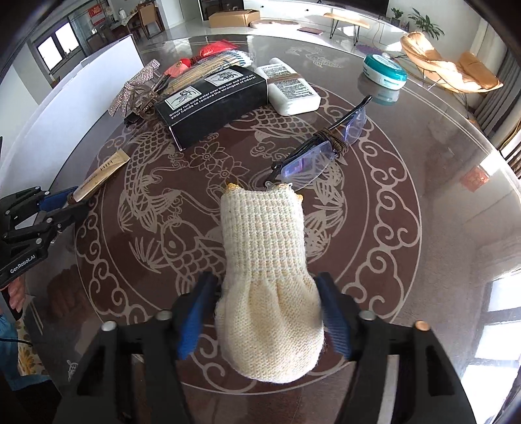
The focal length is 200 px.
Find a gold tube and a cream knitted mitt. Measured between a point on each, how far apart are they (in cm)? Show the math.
Gold tube: at (120, 158), depth ≈ 17.3 cm
Cream knitted mitt: at (268, 317), depth ≈ 8.3 cm
Offset across the image ≈ 19.9 cm
Depth offset = 17.3 - 8.3 = 9.0 cm
Distance = √(offset across the image² + depth offset²) = √(19.9² + 9.0²) = 21.8 cm
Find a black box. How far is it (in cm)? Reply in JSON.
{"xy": [199, 109], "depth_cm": 14.7}
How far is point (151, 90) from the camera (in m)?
0.169
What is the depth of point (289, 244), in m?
0.104
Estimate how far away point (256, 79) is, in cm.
15.9
